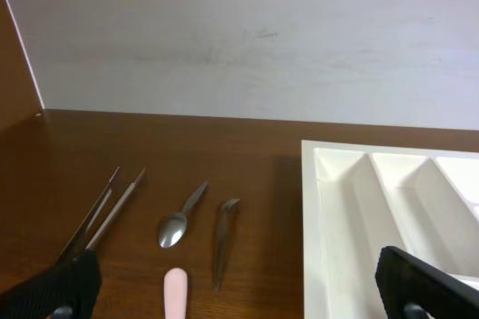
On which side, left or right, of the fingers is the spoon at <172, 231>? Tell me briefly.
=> Left, as far as I can tell.
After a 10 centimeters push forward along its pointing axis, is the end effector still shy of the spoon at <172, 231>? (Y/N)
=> Y
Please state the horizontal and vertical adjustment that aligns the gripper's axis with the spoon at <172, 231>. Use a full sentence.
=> The gripper should go 7.7 centimeters to the left and 14.8 centimeters down.
